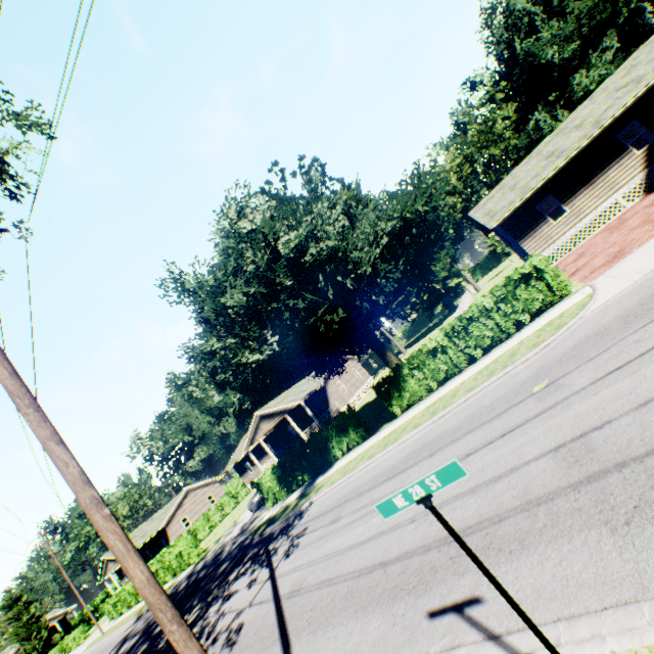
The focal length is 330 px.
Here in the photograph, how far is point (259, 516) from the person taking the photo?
23547 mm

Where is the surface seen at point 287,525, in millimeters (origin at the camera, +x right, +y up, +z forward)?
(-1861, -9402, 15469)

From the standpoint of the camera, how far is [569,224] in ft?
66.2

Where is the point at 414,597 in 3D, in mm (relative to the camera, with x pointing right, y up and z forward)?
(1456, -4504, 5449)

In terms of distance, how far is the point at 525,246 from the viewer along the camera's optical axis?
21.4 meters

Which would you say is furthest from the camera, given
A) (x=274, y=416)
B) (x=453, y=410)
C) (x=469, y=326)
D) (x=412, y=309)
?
(x=274, y=416)

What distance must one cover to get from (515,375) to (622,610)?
7.80m

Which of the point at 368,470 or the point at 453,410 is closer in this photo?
the point at 453,410

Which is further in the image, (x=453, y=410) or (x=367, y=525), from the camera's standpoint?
(x=453, y=410)

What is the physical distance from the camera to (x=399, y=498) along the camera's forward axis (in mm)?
3006

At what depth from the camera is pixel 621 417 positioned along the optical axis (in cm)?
538

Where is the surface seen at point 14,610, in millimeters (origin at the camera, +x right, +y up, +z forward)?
(-42215, -38346, 44219)

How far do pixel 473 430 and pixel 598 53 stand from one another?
57.9 meters

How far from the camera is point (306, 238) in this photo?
12953 mm

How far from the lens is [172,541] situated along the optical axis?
45406 mm

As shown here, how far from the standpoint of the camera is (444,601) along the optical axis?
4926 millimetres

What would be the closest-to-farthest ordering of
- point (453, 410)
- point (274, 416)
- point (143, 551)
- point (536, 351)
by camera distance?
point (536, 351) < point (453, 410) < point (274, 416) < point (143, 551)

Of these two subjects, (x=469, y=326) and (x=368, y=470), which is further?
(x=469, y=326)

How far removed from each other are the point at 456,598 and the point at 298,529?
1024 cm

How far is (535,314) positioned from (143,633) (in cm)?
2740

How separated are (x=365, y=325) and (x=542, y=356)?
9152 mm

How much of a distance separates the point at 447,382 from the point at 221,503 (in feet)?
125

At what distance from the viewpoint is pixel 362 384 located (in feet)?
138
